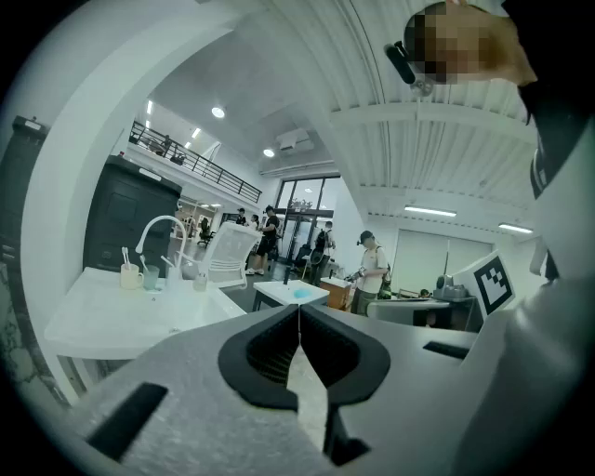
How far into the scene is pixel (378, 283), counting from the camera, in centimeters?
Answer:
180.1 cm.
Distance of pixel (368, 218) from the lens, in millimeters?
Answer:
The depth is 4448 mm.
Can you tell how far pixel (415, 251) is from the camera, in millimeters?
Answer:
Approximately 3579 mm.
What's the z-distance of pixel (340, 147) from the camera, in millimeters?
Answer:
Somewhere near 1779 mm.
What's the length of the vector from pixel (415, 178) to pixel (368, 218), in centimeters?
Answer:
It's about 247.9 cm.
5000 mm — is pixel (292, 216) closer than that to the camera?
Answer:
no
